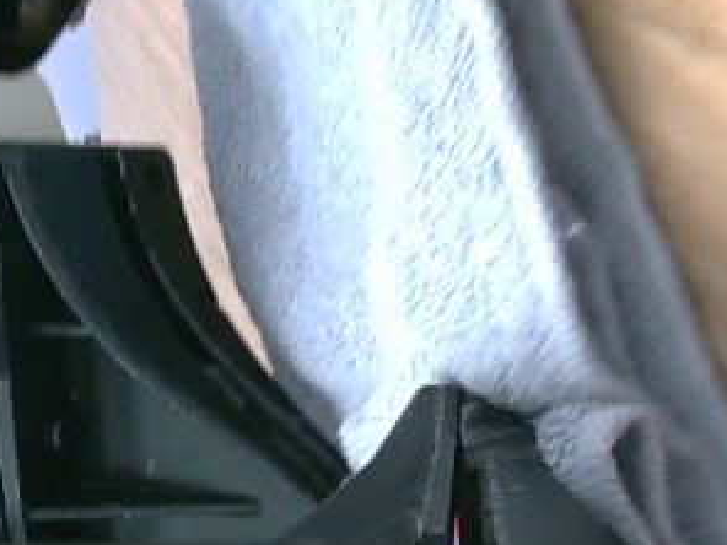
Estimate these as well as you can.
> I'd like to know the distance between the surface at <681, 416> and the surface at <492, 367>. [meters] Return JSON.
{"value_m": 0.028}
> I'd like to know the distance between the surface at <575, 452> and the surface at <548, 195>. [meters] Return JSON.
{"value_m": 0.034}
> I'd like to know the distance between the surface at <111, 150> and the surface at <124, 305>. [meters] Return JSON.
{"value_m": 0.040}
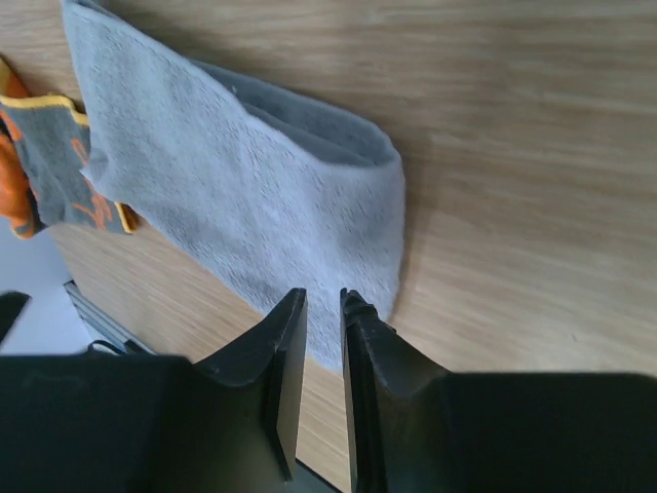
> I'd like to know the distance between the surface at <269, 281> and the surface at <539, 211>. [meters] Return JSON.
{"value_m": 0.144}
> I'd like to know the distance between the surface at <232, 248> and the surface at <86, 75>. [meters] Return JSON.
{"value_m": 0.132}
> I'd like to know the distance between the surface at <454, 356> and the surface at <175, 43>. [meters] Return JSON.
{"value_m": 0.214}
